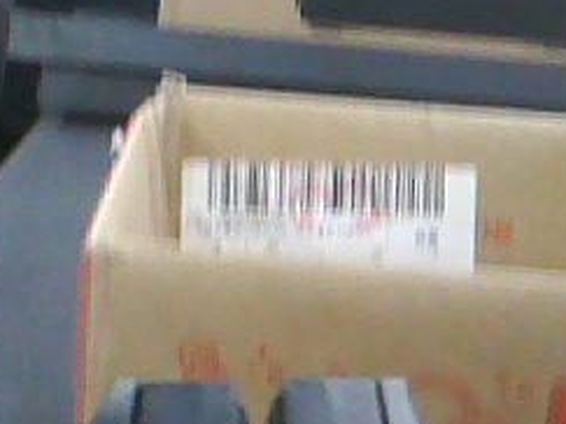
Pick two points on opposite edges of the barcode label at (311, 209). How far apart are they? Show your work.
True size: about 9.8 cm
Opposite edges: (183, 203), (474, 218)
Size in the image = sqrt((474 - 183)^2 + (218 - 203)^2) = 291 px
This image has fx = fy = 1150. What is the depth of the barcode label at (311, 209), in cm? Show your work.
Depth = focal length * true size / size in the image = 1150 * 9.8 / 291 = 38.7 cm
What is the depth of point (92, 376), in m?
0.25
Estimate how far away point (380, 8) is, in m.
0.98
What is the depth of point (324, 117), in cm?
39.0
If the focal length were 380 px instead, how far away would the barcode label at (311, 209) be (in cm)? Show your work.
Depth = focal length * true size / size in the image = 380 * 9.8 / 291 = 12.8 cm
